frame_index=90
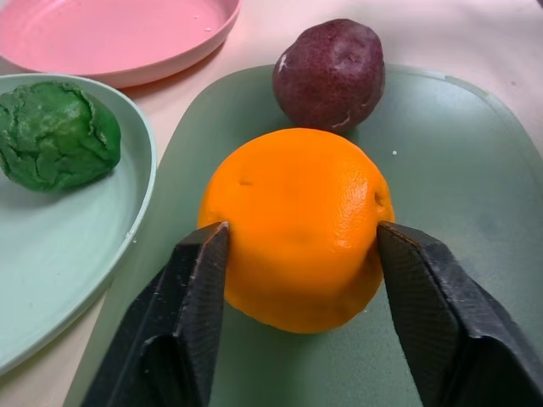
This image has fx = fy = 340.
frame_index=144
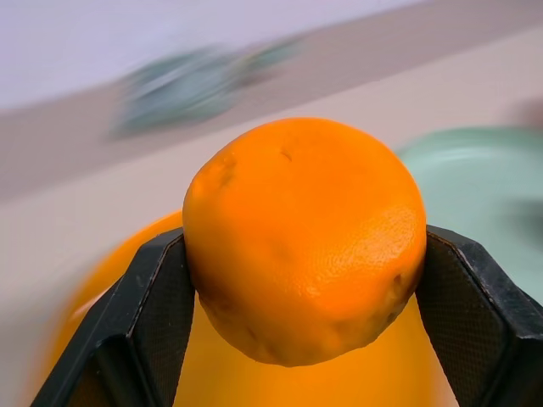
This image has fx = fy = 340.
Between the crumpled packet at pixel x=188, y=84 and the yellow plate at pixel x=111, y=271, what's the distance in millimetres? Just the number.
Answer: 262
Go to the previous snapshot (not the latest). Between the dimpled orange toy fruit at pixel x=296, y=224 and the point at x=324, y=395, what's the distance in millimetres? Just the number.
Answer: 68
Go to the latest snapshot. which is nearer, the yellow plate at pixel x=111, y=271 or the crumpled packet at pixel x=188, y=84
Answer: yellow plate
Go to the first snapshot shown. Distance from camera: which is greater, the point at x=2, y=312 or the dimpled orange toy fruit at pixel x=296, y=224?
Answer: point at x=2, y=312
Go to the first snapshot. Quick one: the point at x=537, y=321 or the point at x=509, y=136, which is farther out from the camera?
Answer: point at x=509, y=136
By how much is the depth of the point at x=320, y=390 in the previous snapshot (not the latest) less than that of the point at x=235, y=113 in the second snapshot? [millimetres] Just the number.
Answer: 255
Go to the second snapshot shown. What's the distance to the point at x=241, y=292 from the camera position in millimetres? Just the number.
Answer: 72
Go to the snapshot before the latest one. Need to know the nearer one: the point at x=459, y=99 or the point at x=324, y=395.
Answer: point at x=324, y=395
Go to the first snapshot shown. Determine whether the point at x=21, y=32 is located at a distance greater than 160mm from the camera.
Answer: Yes.
